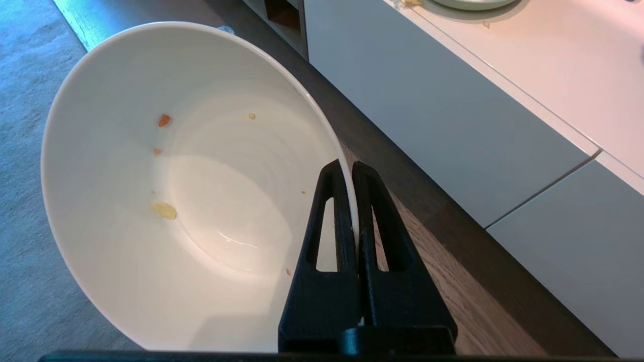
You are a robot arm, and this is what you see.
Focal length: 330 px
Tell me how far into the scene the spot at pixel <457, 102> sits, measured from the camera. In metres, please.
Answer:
~0.492 m
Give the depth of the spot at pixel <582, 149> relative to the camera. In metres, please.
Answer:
~0.376 m
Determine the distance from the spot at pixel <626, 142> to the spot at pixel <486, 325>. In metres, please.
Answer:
~0.448 m
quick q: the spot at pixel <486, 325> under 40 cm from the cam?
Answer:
no
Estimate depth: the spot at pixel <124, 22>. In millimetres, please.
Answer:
~1090 mm
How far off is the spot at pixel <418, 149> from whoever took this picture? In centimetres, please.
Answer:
~66.0 cm
